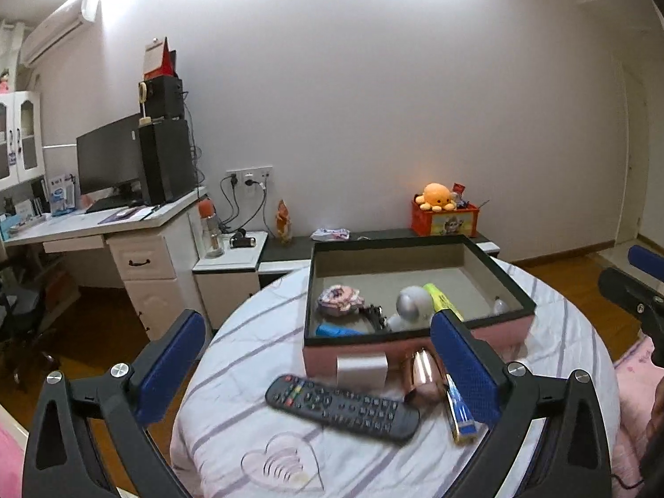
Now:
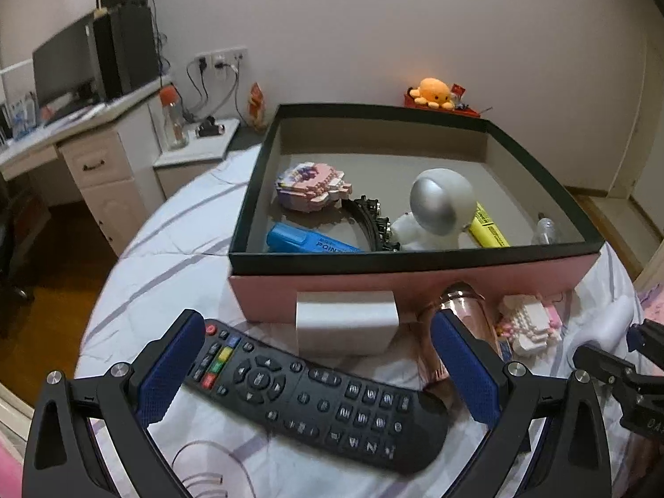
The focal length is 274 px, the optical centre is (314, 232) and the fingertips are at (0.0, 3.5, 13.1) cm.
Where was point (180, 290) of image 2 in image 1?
[264, 360]
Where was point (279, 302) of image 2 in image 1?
[326, 360]
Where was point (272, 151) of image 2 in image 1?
[313, 278]
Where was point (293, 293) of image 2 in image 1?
[334, 355]
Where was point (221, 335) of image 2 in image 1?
[295, 381]
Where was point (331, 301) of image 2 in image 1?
[354, 357]
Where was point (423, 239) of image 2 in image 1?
[405, 326]
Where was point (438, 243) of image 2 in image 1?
[413, 327]
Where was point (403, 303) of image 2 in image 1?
[391, 359]
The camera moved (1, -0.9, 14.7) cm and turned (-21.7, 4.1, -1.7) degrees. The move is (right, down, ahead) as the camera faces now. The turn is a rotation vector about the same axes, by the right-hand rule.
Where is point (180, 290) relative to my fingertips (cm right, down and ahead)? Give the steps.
Match in image 1: (264, 360)
Lens distortion: too large to triangulate
Depth ≈ 16.9 cm
Right of the camera ≈ -9.3 cm
Down from the camera ≈ 4.0 cm
From the fingertips = (right, down, depth) - fingertips = (-9.3, 4.0, 16.9) - (0.0, 3.5, 13.1) = (-9.3, 0.5, 3.8) cm
Between the fingers? no
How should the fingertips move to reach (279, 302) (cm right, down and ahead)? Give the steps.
Match in image 1: (326, 360)
Lens distortion: too large to triangulate
Depth ≈ 14.2 cm
Right of the camera = (x - centre x) · depth / focal length = (279 - 314) · 14.2 / 274 = -1.8 cm
Down from the camera = (y - centre y) · depth / focal length = (302 - 232) · 14.2 / 274 = 3.6 cm
From the fingertips = (right, down, depth) - fingertips = (-1.8, 3.6, 14.2) - (0.0, 3.5, 13.1) = (-1.8, 0.1, 1.1) cm
Between the fingers? maybe
